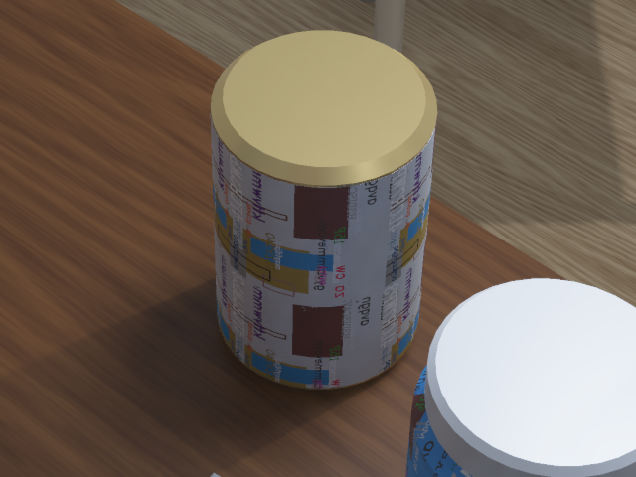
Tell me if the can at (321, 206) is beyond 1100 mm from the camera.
no
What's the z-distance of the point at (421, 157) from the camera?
~576 mm
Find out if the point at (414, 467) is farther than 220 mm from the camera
yes
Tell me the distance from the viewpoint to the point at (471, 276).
~678 mm
